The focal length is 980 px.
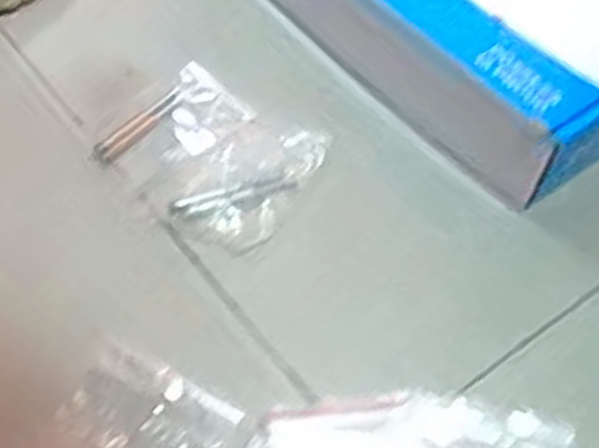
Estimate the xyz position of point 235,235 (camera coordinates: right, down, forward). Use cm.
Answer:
(-3.1, 0.6, 47.7)

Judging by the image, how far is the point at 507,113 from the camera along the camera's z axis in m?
0.472

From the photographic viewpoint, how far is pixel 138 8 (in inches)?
25.82

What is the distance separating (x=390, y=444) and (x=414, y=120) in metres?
0.185

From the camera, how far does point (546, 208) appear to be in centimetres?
49.8

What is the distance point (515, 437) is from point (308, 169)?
6.53 inches

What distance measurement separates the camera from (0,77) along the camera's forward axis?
0.534 metres

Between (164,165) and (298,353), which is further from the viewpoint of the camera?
(164,165)

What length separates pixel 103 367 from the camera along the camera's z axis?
429 mm

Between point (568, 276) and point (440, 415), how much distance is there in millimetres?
106

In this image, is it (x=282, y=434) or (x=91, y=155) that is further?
(x=91, y=155)

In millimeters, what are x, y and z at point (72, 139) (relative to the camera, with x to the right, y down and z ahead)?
(-122, -45, 515)

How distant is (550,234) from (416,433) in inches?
5.30

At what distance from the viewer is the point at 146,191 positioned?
1.614 feet

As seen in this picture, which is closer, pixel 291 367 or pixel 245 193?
pixel 291 367

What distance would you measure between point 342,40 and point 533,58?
0.113 m

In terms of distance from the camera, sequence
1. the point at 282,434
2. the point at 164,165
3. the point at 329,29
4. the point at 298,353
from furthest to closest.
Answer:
the point at 329,29
the point at 164,165
the point at 298,353
the point at 282,434

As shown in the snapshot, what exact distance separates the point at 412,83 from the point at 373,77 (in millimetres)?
28

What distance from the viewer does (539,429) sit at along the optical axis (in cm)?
41.1

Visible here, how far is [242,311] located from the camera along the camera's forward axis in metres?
0.461

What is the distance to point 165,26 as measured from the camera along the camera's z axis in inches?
25.17

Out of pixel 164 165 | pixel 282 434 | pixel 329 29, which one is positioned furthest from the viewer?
pixel 329 29

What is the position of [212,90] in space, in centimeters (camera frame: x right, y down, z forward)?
(-4.7, -7.3, 53.1)
